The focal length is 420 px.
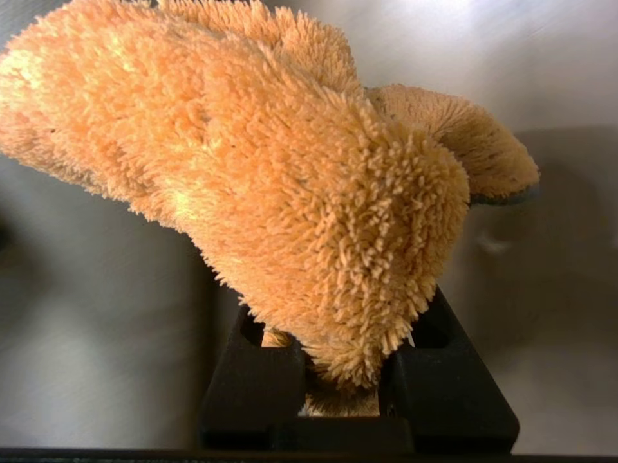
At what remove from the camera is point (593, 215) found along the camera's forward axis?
0.16 m

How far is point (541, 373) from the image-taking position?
0.20m

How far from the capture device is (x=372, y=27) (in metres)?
0.19

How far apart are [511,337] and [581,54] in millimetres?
127

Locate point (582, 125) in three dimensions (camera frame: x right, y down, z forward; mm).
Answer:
(102, -39, 155)

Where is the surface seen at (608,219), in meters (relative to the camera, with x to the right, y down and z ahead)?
(0.115, -0.005, 0.160)

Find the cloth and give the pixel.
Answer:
(273, 160)

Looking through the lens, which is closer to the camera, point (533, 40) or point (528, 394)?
point (533, 40)

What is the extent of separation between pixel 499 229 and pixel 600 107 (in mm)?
61

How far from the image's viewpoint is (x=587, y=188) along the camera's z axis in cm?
16.1

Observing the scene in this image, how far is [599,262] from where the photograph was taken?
0.547 feet

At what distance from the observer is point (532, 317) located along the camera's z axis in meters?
0.19

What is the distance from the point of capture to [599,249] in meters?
0.17

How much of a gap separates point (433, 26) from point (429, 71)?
1.8cm

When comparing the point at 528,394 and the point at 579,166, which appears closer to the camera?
the point at 579,166

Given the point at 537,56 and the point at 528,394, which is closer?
the point at 537,56

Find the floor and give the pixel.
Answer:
[79, 309]

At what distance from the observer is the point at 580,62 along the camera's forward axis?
14.9 cm

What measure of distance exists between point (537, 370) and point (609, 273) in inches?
2.41
